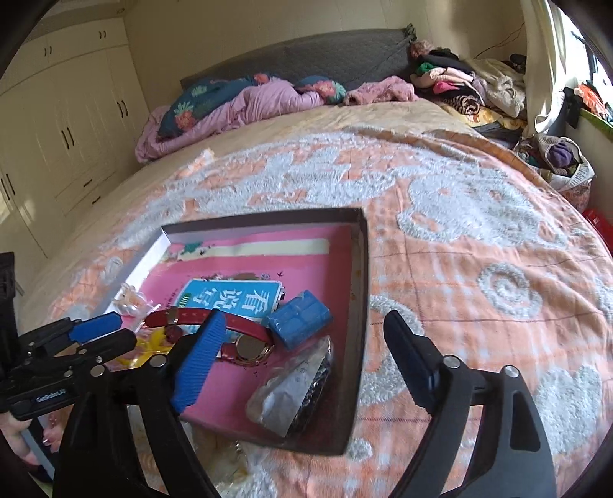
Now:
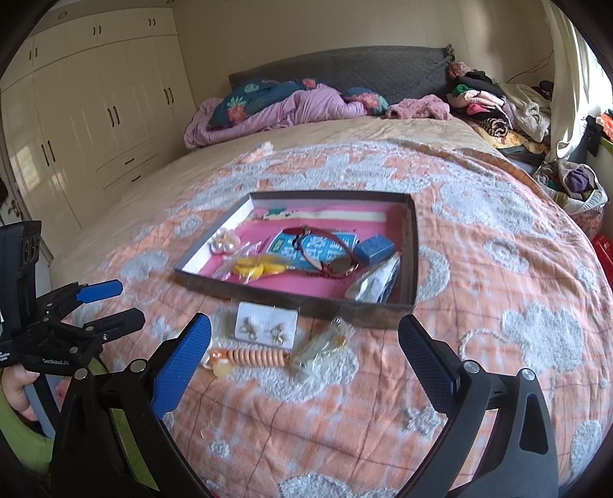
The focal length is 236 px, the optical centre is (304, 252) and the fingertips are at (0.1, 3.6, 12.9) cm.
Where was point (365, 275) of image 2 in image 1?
[274, 380]
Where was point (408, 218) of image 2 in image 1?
[361, 247]
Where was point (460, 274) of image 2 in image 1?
[443, 348]
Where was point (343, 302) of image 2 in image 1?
[237, 435]
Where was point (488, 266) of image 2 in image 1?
[487, 323]
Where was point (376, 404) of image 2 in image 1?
out of view
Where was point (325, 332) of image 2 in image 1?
[219, 462]
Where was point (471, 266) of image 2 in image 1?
[461, 329]
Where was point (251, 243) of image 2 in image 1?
[154, 302]
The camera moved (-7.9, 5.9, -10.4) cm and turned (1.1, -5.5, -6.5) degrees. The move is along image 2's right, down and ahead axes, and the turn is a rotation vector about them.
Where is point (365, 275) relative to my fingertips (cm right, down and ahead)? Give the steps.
Match in image 1: (274, 380)
Lens distortion: too large to triangulate
Estimated depth: about 23.5 cm
Right of the camera: about 6.2 cm
Down from the camera: about 2.4 cm
From the fingertips = (right, down, depth) - fingertips = (6.2, 2.4, 23.5) - (0.1, 3.6, 12.9) = (6.1, -1.2, 10.6) cm
Between the fingers? no
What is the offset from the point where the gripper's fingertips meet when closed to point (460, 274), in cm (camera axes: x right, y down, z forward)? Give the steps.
Match in image 1: (443, 348)
Lens distortion: too large to triangulate
Estimated depth: about 23.5 cm
Right of the camera: about 18.5 cm
Down from the camera: about 2.7 cm
From the fingertips = (right, down, depth) - fingertips = (18.5, 2.7, 23.5) - (0.1, 3.6, 12.9) = (18.4, -0.9, 10.6) cm
Between the fingers? no
